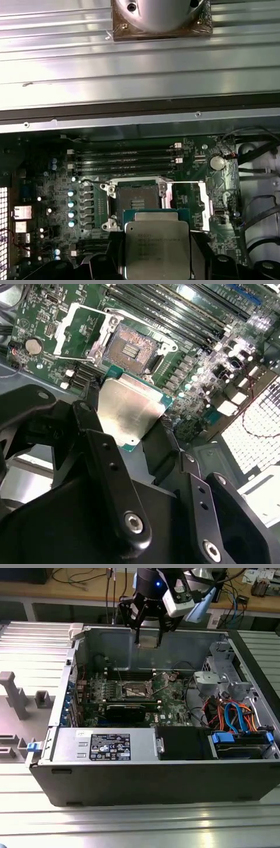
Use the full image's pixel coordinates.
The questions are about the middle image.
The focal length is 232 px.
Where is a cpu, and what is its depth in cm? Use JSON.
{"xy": [127, 415], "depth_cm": 14.8}
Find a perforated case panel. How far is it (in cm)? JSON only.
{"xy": [268, 418], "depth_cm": 26.5}
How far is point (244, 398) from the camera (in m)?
0.299
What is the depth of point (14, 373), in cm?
29.9
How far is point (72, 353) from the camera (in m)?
0.301
